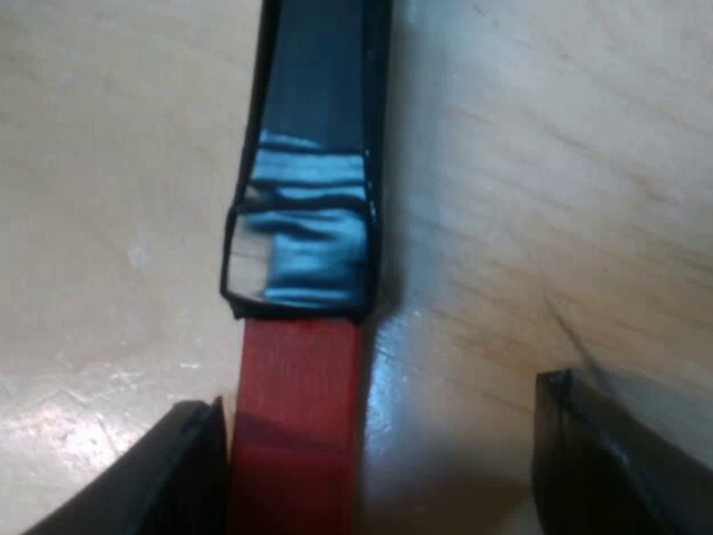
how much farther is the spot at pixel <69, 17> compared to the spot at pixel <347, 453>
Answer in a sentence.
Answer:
The extra depth of the spot at pixel <69, 17> over the spot at pixel <347, 453> is 0.036 m.
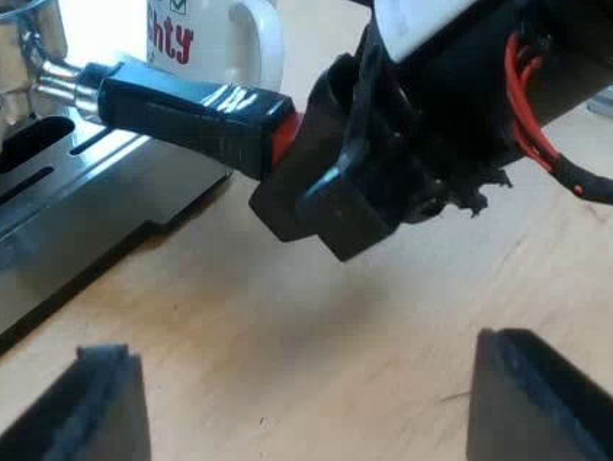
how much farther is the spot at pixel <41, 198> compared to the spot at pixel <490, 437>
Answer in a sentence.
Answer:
The extra depth of the spot at pixel <41, 198> over the spot at pixel <490, 437> is 0.268 m.
